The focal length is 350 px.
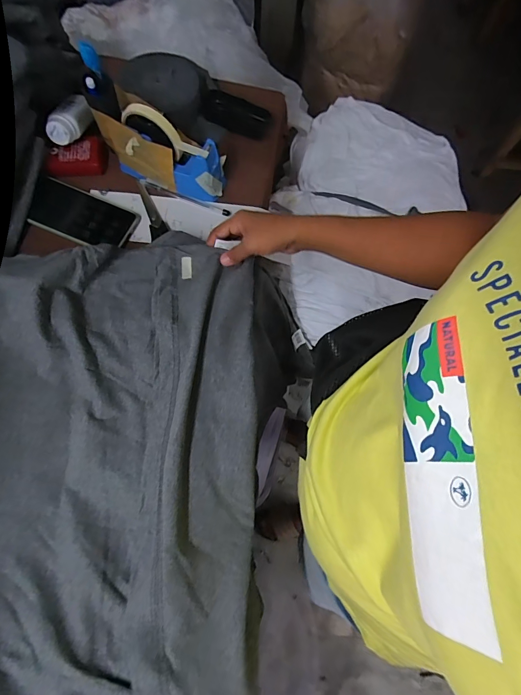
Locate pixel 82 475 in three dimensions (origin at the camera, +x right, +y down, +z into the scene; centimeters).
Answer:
(-19.5, 14.1, 39.0)

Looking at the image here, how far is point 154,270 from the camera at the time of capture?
0.47m

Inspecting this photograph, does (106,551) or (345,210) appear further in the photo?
(345,210)

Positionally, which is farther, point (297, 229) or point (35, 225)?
point (35, 225)

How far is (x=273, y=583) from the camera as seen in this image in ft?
3.61

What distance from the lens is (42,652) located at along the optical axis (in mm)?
309

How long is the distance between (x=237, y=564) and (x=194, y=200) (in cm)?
49.4

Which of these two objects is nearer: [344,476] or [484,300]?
[484,300]

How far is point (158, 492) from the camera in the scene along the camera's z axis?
0.38m

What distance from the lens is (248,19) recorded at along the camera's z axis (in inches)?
30.64

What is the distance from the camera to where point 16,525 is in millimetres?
366

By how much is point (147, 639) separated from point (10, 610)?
0.13 metres

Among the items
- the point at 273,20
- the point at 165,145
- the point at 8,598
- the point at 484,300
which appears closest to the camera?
the point at 484,300

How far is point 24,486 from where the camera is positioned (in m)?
0.38

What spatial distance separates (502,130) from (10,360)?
7.189 feet

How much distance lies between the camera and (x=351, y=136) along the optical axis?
0.73 m

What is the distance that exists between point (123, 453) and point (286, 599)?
99.1 cm

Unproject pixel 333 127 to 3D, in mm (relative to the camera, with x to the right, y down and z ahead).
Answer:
(154, -464, 747)

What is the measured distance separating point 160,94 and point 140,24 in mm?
291

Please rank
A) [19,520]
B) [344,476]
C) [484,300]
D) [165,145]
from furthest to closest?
[165,145] → [19,520] → [344,476] → [484,300]

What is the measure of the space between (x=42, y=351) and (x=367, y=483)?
0.37 m

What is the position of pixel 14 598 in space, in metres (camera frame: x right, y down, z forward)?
(-0.232, 0.237, 0.335)

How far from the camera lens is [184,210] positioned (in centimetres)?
54.0
